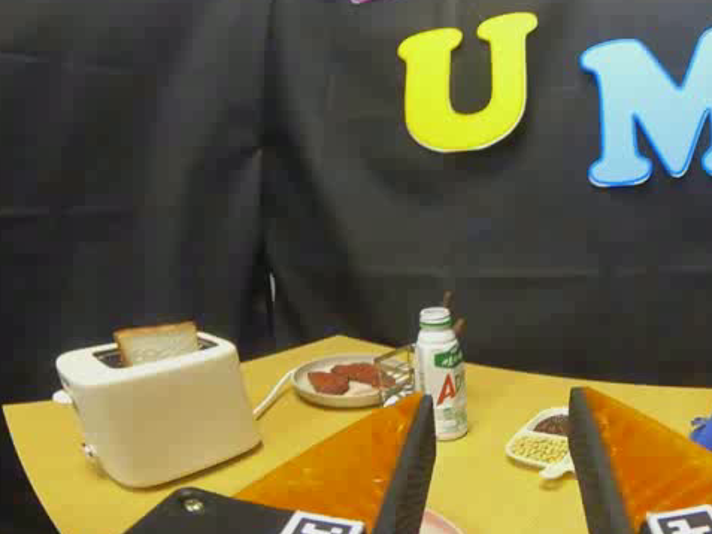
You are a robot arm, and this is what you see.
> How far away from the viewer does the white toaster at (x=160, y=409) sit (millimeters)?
470 millimeters.
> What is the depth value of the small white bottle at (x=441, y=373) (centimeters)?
56.8 centimeters.
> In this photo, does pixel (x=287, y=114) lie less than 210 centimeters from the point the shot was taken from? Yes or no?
Yes.
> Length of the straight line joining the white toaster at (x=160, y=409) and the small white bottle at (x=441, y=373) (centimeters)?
33.7 centimeters.
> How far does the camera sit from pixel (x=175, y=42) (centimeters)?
99.1 centimeters.
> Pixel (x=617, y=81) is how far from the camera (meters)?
0.636 meters.
